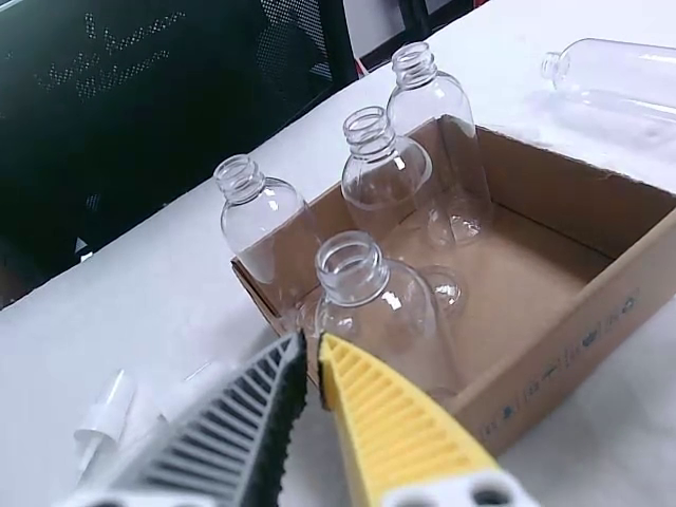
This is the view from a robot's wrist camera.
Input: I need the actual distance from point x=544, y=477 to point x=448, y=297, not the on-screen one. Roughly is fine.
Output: roughly 11 cm
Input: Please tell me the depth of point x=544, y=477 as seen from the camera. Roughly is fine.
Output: Point x=544, y=477 sits about 20 cm away.
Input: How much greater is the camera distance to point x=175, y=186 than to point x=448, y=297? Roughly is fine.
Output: by 34 cm
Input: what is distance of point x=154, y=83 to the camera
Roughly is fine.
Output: The depth is 54 cm.
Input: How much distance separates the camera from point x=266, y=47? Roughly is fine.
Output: It's roughly 60 cm from the lens.
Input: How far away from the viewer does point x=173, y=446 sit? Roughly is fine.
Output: 9 cm.
